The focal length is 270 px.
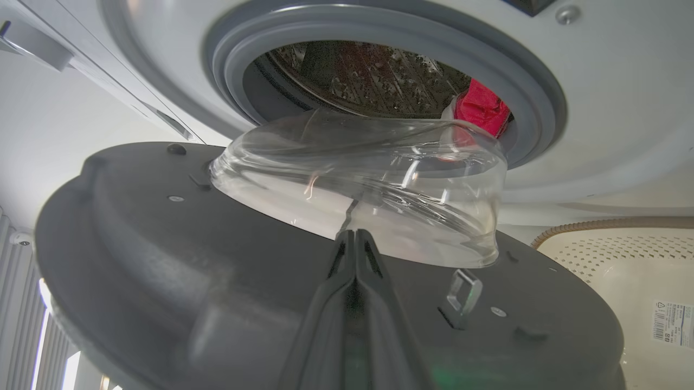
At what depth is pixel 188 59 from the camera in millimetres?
232

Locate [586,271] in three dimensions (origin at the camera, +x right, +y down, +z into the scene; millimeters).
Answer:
(363, 116, 384)

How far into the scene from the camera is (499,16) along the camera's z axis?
0.12m

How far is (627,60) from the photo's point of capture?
119 mm

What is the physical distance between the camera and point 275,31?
0.542ft

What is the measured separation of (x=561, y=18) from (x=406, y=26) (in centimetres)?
6.8

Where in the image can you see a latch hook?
(461,297)

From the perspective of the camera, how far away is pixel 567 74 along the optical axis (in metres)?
0.14

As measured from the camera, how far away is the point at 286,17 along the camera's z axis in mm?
152

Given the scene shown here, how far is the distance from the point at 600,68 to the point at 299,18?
16.3 cm

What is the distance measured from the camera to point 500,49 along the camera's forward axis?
5.25 inches

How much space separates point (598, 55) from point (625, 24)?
0.02m

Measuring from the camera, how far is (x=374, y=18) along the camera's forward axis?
137mm

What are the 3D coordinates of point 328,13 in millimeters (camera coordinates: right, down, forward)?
(-9, -98, 142)

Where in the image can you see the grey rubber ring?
(541, 92)
